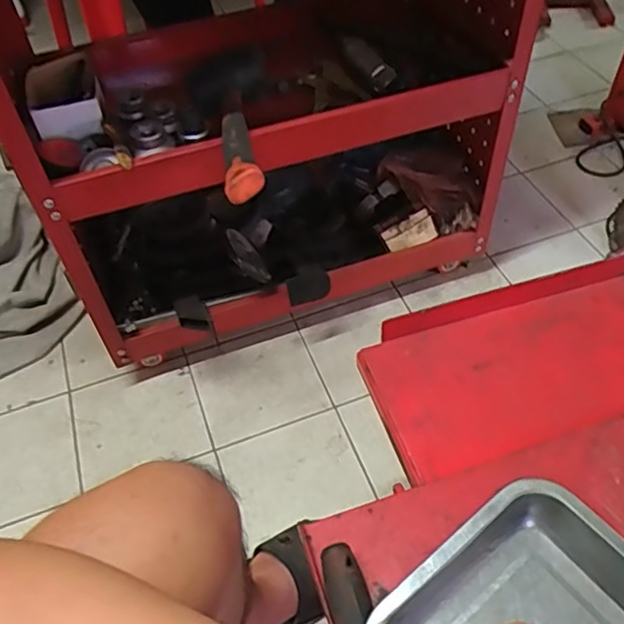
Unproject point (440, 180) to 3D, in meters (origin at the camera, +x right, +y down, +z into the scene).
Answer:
(0.215, -0.220, 1.019)

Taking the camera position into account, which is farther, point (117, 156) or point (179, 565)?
point (117, 156)

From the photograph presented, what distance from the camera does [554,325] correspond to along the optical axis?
0.659 m

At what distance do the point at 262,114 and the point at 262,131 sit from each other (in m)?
0.102

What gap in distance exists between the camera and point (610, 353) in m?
0.635

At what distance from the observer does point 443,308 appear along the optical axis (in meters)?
0.665

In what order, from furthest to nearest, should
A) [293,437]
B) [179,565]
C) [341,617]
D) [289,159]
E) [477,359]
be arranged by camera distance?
[293,437] → [289,159] → [477,359] → [341,617] → [179,565]

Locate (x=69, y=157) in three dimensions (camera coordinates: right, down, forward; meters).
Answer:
(-0.306, -0.194, 0.783)

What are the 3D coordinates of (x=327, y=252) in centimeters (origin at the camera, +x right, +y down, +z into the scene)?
(2.8, -10.5, 109.3)

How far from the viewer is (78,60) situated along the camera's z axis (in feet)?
3.025

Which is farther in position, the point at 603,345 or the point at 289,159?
the point at 289,159

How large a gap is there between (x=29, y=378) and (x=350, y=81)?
72.8 cm

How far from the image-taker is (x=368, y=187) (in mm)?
1113

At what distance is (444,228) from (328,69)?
332 mm

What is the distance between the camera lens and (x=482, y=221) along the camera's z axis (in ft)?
3.424

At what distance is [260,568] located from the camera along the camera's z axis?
2.489 feet

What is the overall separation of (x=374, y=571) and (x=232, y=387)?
56.5 centimetres

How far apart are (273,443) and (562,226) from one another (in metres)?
0.730

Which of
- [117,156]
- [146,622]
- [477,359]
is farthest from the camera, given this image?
[117,156]

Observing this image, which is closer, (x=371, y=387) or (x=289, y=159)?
(x=371, y=387)

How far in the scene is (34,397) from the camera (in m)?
1.037

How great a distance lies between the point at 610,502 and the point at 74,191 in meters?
0.661

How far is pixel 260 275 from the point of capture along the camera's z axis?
97.7cm
